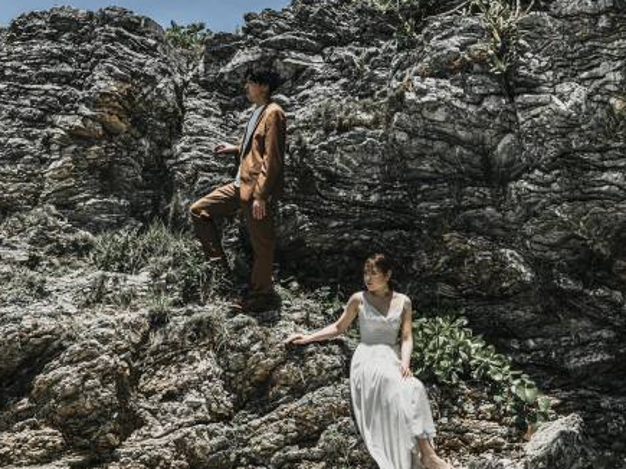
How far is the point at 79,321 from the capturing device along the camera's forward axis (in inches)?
324

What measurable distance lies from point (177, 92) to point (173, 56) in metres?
0.66

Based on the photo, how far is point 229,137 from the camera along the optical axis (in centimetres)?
1023

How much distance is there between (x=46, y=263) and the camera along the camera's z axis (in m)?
9.29

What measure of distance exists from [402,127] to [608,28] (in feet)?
8.46

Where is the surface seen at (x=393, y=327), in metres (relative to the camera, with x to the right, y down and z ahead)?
(0.86, 0.99, 7.90)

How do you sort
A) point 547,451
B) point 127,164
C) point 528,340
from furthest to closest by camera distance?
point 127,164 → point 528,340 → point 547,451

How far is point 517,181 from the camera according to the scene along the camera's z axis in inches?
340

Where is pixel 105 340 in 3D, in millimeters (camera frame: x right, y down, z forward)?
(-2250, 1148, 8091)

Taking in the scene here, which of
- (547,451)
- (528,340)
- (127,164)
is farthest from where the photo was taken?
(127,164)

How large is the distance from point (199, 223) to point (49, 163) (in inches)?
113

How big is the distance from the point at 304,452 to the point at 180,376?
162 centimetres

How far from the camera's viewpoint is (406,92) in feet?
29.4

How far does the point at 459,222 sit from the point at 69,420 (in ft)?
16.3

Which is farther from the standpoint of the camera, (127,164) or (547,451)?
(127,164)

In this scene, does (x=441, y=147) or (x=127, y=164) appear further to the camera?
(x=127, y=164)

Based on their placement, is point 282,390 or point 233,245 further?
point 233,245

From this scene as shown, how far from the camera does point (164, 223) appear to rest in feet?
34.0

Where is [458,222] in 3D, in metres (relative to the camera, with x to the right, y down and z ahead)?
(1.79, -0.15, 9.05)

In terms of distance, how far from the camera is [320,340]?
8.22 m

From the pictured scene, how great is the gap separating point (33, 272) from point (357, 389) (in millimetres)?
4155

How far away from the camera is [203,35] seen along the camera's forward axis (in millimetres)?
12771

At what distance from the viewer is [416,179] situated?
9.17 metres
